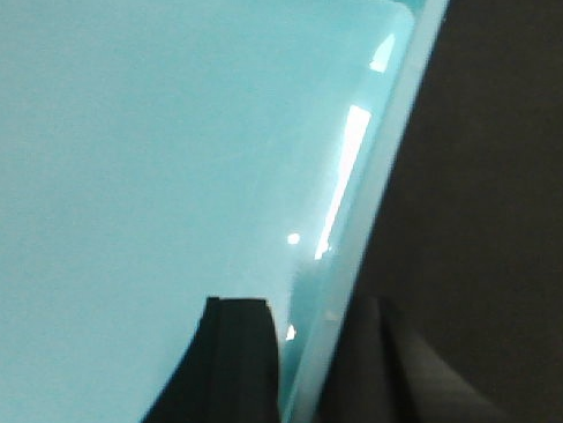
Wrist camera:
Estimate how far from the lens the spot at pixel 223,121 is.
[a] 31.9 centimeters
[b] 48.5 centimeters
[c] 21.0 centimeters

[c] 21.0 centimeters

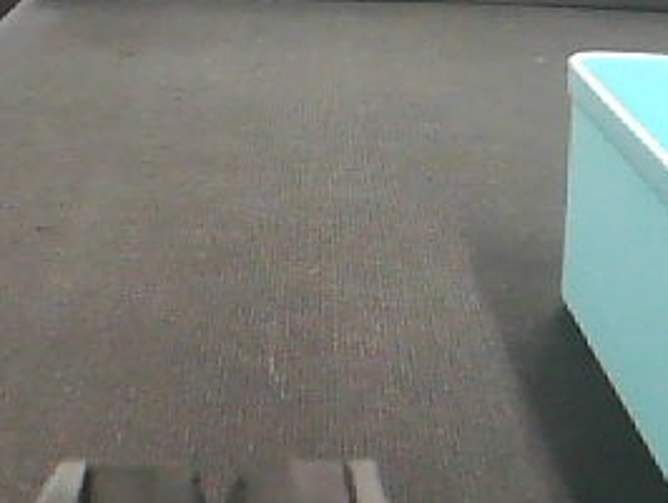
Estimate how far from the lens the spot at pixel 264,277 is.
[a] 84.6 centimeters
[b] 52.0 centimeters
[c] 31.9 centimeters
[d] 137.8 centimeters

[b] 52.0 centimeters

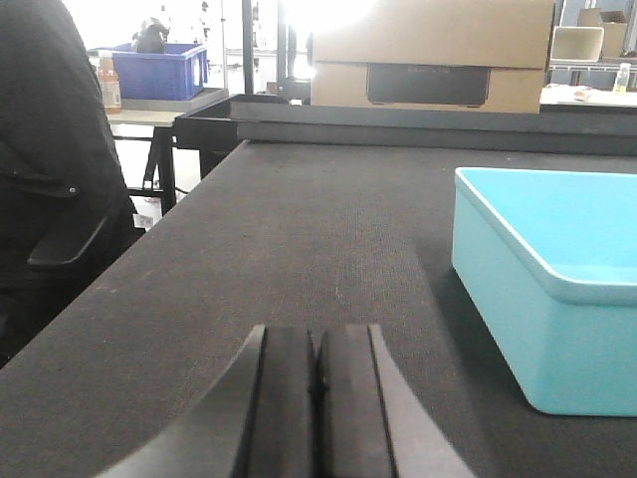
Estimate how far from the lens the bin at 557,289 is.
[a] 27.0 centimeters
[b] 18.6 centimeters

[a] 27.0 centimeters

